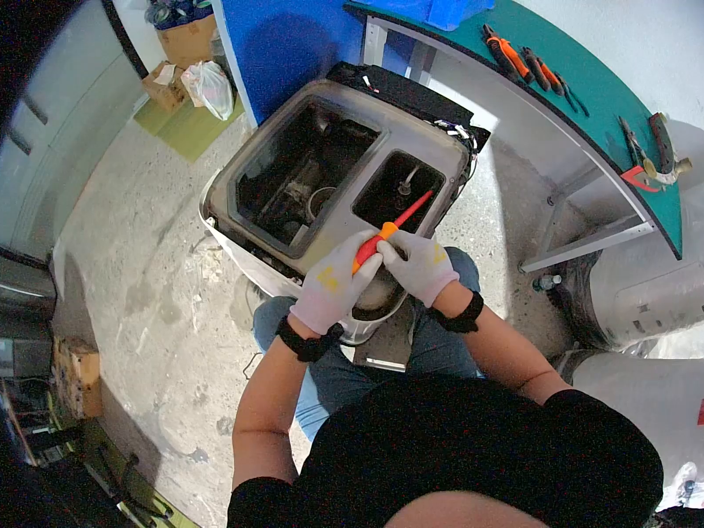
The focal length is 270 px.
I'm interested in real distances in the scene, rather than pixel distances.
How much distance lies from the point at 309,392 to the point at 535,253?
1120mm

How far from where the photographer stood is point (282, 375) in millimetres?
315

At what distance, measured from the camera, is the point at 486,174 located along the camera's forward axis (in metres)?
1.11

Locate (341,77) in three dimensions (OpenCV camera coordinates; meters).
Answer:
(-0.040, -0.407, 0.493)

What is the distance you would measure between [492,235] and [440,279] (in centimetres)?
89.1

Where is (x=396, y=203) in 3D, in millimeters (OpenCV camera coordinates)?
(81, -114, 494)

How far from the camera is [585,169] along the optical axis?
1023 millimetres

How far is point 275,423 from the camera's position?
29.0 cm

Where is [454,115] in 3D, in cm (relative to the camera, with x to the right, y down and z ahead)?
(20.3, -32.0, 48.5)

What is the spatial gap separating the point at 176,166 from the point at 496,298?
5.379 ft

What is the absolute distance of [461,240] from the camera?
1050mm

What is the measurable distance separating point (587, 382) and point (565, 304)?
40.3cm

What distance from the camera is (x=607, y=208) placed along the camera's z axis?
1055 millimetres

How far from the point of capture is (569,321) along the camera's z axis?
882 millimetres

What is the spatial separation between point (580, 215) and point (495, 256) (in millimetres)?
665

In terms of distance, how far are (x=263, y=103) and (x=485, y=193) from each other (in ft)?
3.31

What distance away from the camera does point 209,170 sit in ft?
3.63

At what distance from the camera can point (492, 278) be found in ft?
3.35
